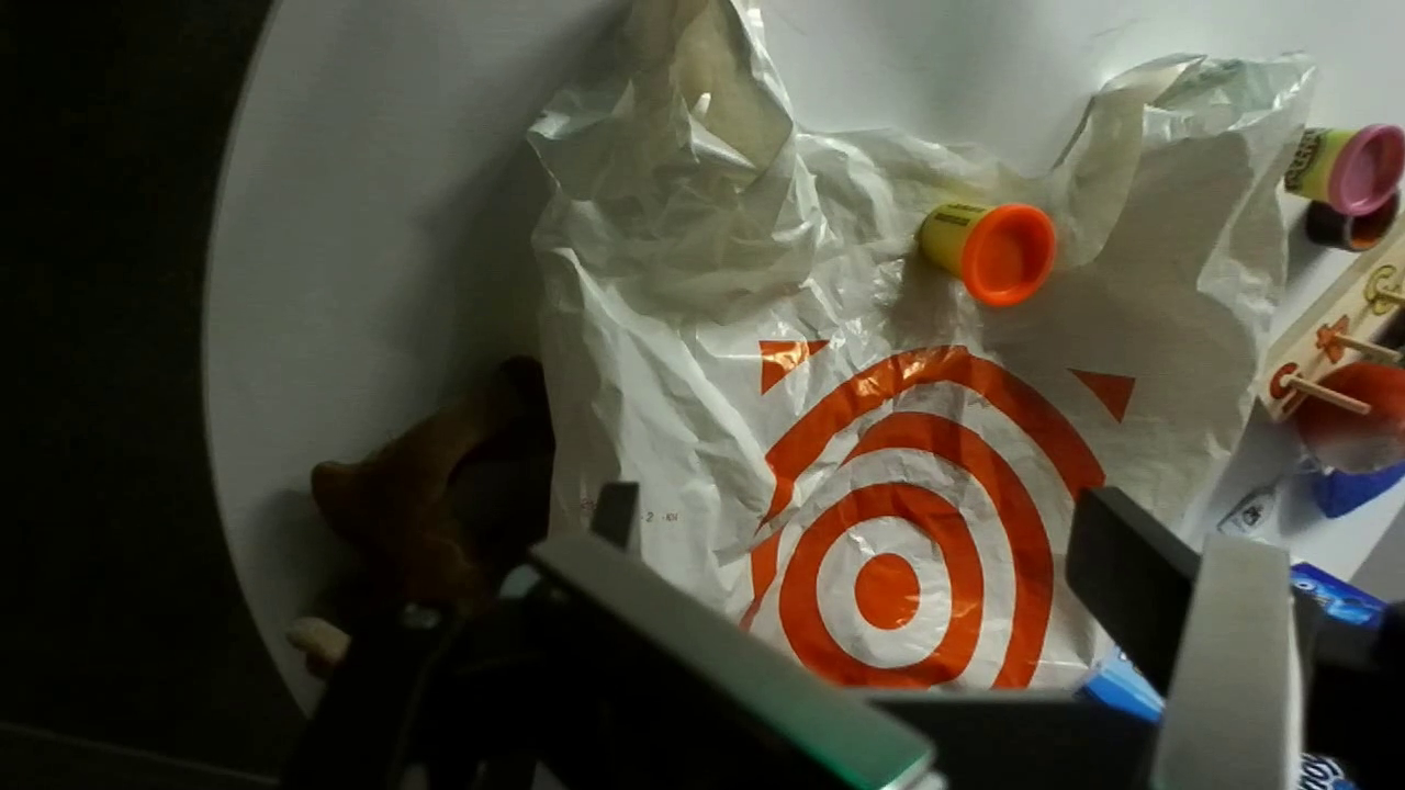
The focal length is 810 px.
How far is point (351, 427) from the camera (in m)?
0.389
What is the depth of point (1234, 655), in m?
0.093
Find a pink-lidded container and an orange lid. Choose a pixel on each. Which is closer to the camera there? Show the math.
Pink-lidded container: at (1368, 169), depth: about 47.6 cm
Orange lid: at (1010, 255), depth: about 41.0 cm
Depths: 41.0 < 47.6
Answer: orange lid
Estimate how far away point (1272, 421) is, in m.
0.611
